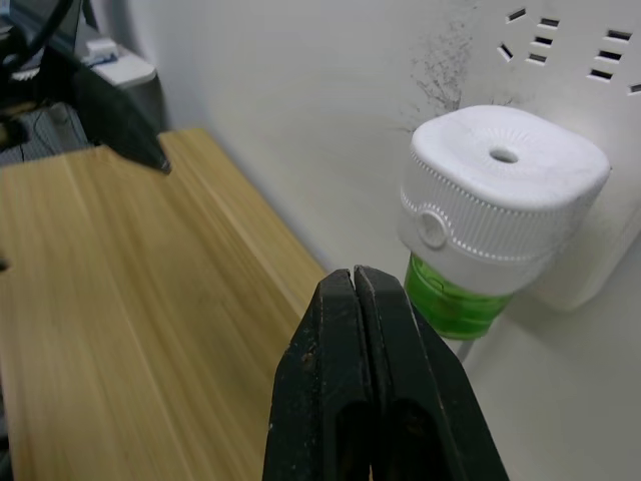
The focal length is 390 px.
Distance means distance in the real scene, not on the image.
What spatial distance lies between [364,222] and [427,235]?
208mm

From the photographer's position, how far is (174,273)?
397mm

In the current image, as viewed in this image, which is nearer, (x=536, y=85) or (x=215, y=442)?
(x=536, y=85)

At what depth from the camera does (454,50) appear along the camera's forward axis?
0.210 meters

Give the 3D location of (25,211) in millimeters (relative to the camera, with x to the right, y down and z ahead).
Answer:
(-336, -31, 438)

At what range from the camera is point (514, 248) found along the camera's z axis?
121 mm

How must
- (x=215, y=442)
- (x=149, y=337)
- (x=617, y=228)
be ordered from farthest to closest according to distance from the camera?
(x=149, y=337), (x=215, y=442), (x=617, y=228)

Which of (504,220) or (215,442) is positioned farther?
(215,442)

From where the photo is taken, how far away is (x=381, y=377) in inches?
2.47

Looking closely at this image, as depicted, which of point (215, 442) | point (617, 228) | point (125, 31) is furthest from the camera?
point (125, 31)

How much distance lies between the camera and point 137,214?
0.452 meters

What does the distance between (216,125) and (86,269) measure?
290mm

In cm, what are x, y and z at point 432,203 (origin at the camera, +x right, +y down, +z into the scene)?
(3.7, -1.2, 13.1)

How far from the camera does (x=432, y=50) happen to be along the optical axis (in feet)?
0.728

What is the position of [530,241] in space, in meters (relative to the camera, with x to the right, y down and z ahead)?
(0.064, 0.001, 0.119)

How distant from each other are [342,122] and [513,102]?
0.567 feet

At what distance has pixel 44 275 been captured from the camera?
37.8cm

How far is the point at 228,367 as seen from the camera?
33.5cm

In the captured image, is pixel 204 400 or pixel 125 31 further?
pixel 125 31

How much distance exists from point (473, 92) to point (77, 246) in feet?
1.341

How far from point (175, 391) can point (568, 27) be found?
0.336 meters

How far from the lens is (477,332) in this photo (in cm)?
15.9
